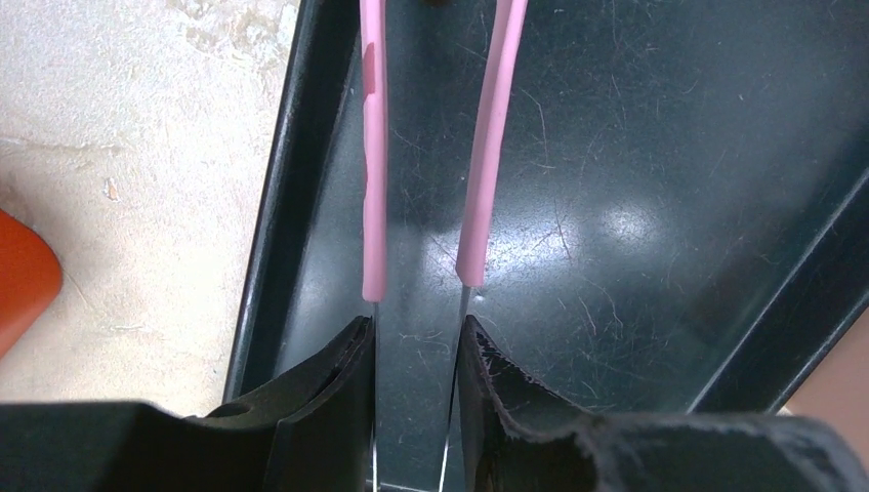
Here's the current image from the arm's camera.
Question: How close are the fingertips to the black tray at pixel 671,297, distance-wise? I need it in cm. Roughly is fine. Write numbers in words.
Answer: thirteen centimetres

